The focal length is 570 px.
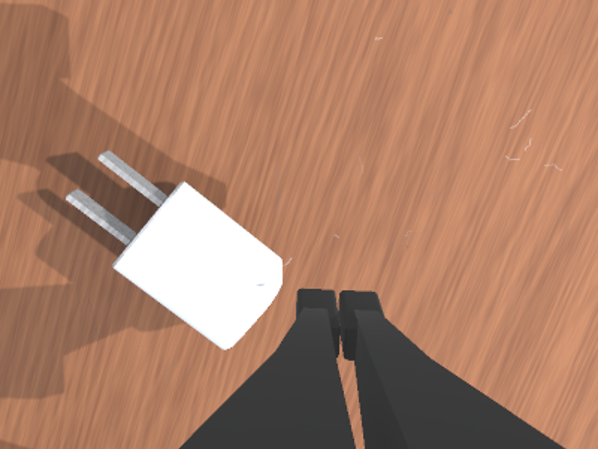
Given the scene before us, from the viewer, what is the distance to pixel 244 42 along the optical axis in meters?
0.14

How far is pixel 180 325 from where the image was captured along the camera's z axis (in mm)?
164

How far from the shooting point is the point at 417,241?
0.525 ft

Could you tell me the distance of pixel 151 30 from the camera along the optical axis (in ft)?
0.46

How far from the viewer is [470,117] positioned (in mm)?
151

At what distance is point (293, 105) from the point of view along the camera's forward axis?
148mm

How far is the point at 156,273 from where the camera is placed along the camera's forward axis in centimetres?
13.2

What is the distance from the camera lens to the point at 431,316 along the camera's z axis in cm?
16.7

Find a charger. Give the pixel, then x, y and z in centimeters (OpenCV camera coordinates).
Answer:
(192,258), at (-2.4, 0.7, 13.1)
